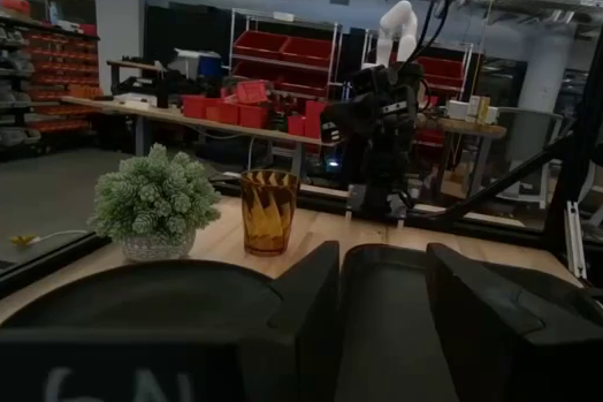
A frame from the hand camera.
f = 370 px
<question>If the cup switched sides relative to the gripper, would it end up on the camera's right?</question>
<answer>Yes.</answer>
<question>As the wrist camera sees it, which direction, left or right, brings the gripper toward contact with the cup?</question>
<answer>Left.</answer>
